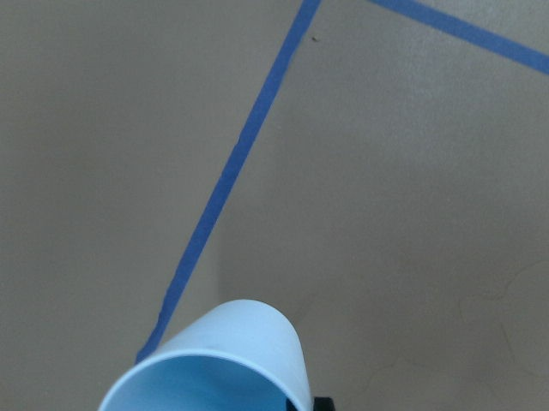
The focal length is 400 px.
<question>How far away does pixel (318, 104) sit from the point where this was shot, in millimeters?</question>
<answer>Roughly 248 mm.</answer>
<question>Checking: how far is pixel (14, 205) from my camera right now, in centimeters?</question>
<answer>Roughly 26.9 cm.</answer>
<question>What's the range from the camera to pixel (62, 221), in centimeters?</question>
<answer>Roughly 26.5 cm.</answer>
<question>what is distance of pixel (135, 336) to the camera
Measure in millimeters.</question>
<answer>Roughly 258 mm.</answer>
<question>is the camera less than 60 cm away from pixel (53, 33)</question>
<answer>Yes.</answer>
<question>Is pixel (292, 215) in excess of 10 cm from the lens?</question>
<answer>Yes.</answer>
